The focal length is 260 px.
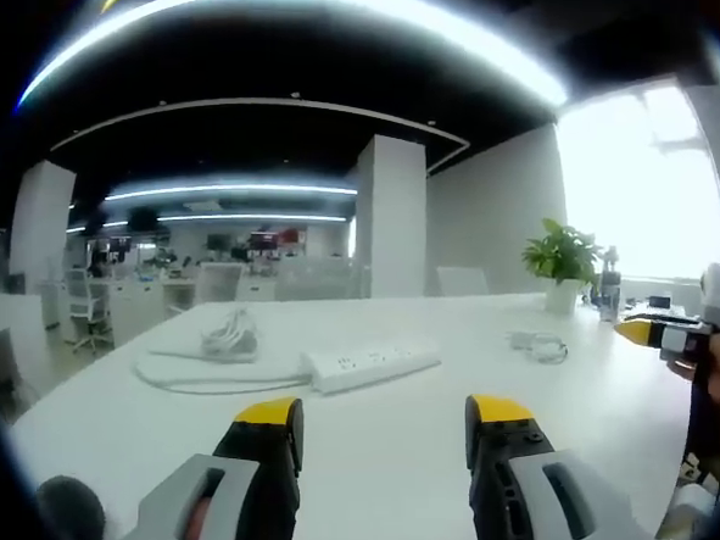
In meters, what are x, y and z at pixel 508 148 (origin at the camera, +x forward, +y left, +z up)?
(2.525, -1.775, 1.517)

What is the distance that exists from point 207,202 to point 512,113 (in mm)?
5344

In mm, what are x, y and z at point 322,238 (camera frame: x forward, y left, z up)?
(5143, 760, 634)

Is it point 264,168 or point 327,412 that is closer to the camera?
point 327,412

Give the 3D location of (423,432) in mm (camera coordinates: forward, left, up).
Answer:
(188, -53, -140)

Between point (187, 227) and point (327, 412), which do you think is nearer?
point (327, 412)

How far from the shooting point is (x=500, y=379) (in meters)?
0.277

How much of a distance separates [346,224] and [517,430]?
5183mm

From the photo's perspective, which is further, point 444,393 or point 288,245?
point 288,245

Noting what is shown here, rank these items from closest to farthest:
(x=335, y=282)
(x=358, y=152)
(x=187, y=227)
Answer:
(x=335, y=282) → (x=358, y=152) → (x=187, y=227)

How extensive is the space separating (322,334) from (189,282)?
2.054 metres

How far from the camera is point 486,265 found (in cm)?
302.0

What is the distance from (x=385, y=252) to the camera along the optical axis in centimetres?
301.7

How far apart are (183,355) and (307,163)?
4.050 meters

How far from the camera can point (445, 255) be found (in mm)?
3888

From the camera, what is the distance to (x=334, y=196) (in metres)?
4.985

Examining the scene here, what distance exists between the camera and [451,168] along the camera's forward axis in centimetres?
369.0

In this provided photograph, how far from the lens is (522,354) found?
36.1 cm

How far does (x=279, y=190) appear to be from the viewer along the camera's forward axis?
4.757m

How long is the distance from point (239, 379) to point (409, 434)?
215 mm

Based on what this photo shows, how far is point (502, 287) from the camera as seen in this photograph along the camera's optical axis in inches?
108.00

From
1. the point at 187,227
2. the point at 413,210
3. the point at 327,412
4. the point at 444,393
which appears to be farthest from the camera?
the point at 187,227
